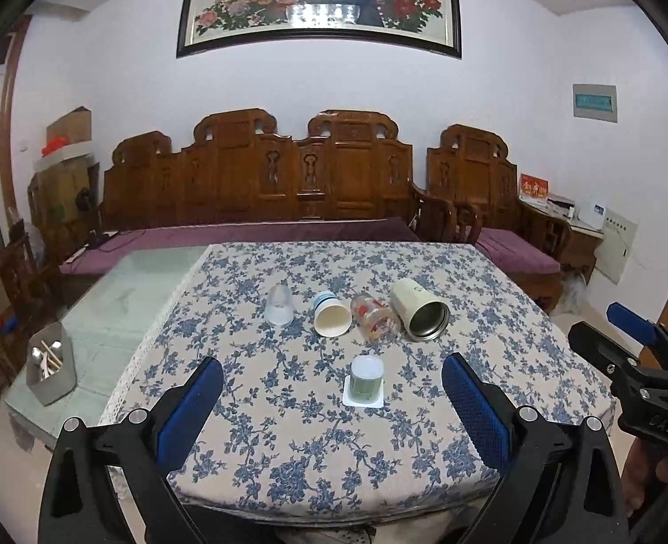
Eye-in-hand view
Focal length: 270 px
[request] Tell me how far into the scene point <327, 422> sits, measured from the camera. Measure in cm.
[reply] approximately 34.7 cm
[request] Given point <334, 464> and point <299, 256>, return the one closer to the camera.
[reply] point <334, 464>
[request] Say which is more distant from the camera: point <254, 481> or point <139, 220>.
[reply] point <139, 220>
[request] How far off is point <412, 291> from whoever took this picture (cm)?
[reply] approximately 52.7 cm
[request] How much distance separates the camera from point <167, 306> (cm)?
[reply] approximately 57.6 cm
